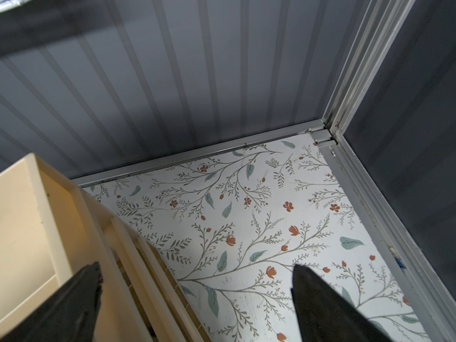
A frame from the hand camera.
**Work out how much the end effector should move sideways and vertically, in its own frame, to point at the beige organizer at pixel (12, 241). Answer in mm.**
147 mm left / 44 mm down

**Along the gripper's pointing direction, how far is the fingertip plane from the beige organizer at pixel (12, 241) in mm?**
59 mm

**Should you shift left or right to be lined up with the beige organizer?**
left

